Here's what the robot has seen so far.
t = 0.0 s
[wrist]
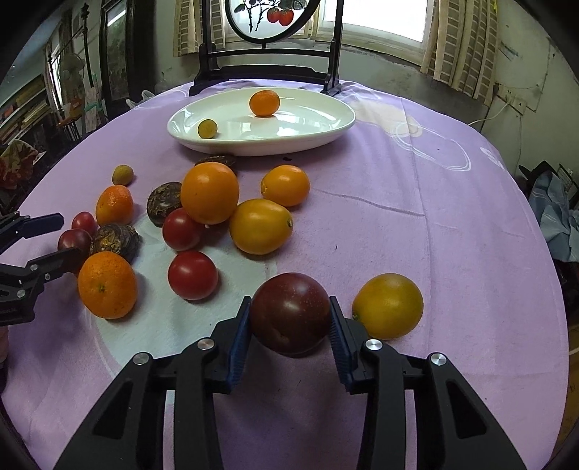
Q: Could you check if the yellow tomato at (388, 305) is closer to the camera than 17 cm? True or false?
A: true
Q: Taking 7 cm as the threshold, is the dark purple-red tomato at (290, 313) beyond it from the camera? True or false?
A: true
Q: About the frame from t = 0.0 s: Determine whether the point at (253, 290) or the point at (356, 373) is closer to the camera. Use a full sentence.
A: Comparing how far the point at (253, 290) and the point at (356, 373) are from the camera, the nearer is the point at (356, 373).
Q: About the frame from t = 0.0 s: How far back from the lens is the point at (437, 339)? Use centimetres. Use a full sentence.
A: The camera sees the point at (437, 339) at a depth of 11.4 cm.
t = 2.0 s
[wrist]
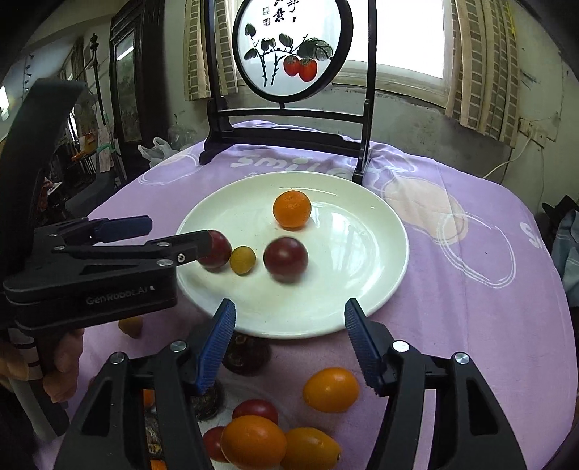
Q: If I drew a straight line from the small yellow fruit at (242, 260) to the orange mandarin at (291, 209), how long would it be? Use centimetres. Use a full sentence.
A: In the real scene, the small yellow fruit at (242, 260) and the orange mandarin at (291, 209) are separated by 8.3 cm, point to point.
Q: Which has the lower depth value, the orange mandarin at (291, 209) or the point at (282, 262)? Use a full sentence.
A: Checking the orange mandarin at (291, 209) against the point at (282, 262), the one with less depth is the point at (282, 262).
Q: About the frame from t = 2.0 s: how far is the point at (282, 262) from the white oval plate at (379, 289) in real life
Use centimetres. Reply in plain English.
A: Straight-line distance, the white oval plate at (379, 289) to the point at (282, 262): 9.0 cm.
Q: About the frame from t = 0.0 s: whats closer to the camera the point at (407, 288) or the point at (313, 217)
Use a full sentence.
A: Of the point at (407, 288) and the point at (313, 217), the shallower in depth is the point at (407, 288).
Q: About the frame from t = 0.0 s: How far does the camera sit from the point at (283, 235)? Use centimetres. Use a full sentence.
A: The point at (283, 235) appears at a camera distance of 13.9 cm.
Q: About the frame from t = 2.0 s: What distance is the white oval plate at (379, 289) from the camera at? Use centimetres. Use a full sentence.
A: The white oval plate at (379, 289) appears at a camera distance of 18.3 cm.
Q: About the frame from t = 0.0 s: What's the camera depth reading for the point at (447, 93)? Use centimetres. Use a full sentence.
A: From the lens, the point at (447, 93) is about 64.5 cm away.
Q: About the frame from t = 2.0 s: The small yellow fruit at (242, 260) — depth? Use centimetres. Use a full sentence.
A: The small yellow fruit at (242, 260) lies at roughly 21.3 cm from the camera.
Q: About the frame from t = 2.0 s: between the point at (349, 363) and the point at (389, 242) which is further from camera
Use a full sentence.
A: In terms of distance to the camera, between the point at (349, 363) and the point at (389, 242) the larger belongs to the point at (389, 242).
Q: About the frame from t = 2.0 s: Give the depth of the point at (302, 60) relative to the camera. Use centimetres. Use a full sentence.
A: The estimated depth of the point at (302, 60) from the camera is 28.4 cm.
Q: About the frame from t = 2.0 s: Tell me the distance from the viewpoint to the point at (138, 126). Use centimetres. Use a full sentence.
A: The point at (138, 126) lies at roughly 109.7 cm from the camera.
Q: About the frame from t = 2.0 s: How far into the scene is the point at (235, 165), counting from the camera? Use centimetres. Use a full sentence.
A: The point at (235, 165) has a depth from the camera of 41.7 cm.
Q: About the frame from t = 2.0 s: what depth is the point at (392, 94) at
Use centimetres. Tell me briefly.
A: The point at (392, 94) sits 71.7 cm from the camera.
